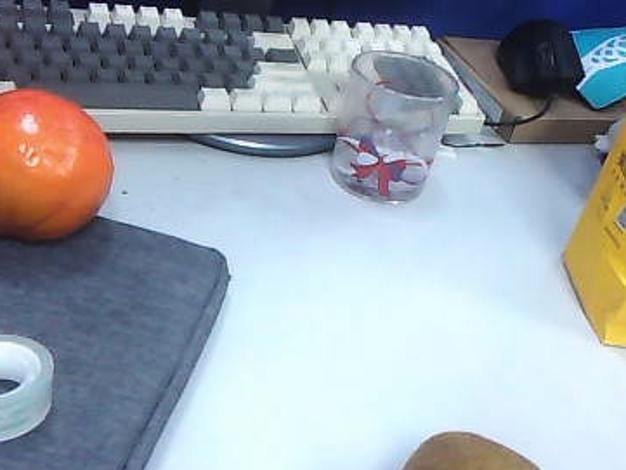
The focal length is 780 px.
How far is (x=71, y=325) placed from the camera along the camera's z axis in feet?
1.271

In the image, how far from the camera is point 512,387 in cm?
44.4

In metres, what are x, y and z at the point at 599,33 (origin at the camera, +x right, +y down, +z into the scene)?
(0.292, -0.206, 0.787)

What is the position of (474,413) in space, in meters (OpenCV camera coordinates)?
(0.087, 0.096, 0.422)

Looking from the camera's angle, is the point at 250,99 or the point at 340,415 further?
the point at 250,99

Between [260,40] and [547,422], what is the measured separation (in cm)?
38.6

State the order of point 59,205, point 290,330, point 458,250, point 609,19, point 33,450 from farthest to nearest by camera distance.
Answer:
1. point 609,19
2. point 458,250
3. point 290,330
4. point 59,205
5. point 33,450

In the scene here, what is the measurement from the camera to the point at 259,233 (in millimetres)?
519

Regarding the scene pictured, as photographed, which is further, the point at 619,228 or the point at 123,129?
the point at 123,129

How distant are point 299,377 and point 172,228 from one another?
14.4 cm

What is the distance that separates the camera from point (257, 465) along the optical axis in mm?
371

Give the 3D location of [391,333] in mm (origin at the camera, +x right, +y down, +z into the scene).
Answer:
(46, 58, 461)

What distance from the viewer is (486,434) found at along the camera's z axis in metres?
0.411

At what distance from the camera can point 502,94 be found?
730 mm

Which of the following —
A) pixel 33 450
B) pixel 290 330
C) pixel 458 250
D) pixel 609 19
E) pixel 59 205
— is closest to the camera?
pixel 33 450

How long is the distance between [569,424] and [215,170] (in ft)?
0.970

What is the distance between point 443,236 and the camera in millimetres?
556

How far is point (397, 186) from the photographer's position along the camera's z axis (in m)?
0.571

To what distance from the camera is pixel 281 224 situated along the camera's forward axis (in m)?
0.531

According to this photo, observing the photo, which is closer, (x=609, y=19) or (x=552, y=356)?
(x=552, y=356)

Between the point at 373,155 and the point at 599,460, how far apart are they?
0.828 feet

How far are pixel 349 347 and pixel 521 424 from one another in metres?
0.101

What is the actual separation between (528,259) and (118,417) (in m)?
0.319
